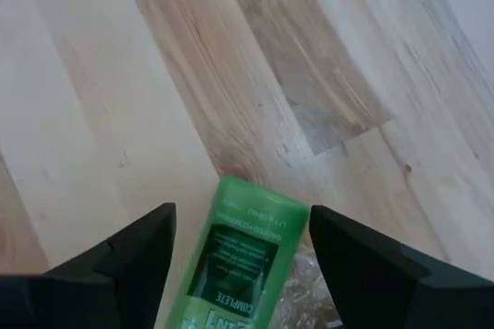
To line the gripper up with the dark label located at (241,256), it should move 1 mm left and 11 mm down.
